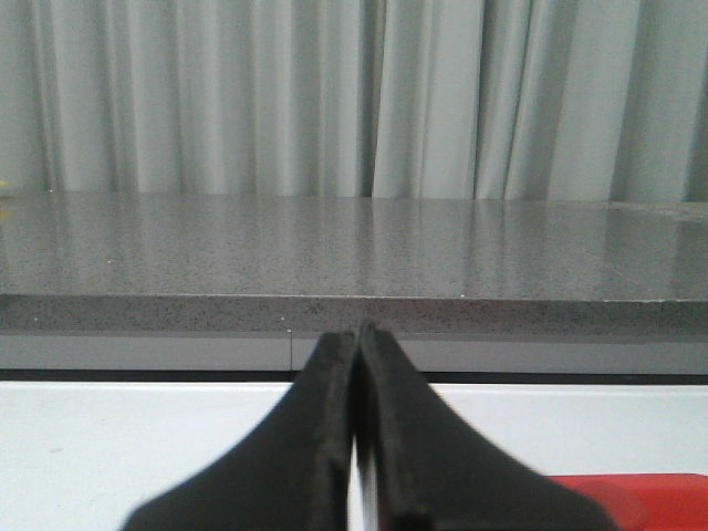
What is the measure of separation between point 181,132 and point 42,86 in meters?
0.277

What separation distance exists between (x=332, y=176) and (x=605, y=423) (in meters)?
0.738

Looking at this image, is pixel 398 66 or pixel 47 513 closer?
pixel 47 513

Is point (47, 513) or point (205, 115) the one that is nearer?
point (47, 513)

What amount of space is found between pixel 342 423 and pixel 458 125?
103.7 centimetres

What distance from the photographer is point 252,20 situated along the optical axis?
1.060 meters

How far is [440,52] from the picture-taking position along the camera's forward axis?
1.032m

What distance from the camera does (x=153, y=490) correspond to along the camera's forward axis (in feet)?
1.354

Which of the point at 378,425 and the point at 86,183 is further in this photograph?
the point at 86,183

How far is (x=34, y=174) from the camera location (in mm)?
1125

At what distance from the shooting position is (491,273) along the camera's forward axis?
24.96 inches

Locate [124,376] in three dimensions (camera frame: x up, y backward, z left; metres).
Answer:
(-0.144, -0.580, 0.245)

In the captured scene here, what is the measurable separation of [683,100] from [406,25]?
54.3 centimetres

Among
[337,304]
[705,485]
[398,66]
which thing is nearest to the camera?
[705,485]

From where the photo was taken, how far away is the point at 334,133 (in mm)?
1092

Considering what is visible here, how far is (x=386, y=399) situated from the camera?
0.088m

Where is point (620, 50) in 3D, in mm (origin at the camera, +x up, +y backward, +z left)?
(357, -1026, -497)

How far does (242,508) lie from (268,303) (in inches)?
19.80

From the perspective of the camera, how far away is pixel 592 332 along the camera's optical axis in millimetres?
570

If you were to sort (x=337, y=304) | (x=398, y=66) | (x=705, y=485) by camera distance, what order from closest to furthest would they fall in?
1. (x=705, y=485)
2. (x=337, y=304)
3. (x=398, y=66)

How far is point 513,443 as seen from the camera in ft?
1.571

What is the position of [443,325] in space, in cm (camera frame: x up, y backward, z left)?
(-8.9, -56.6, -9.2)
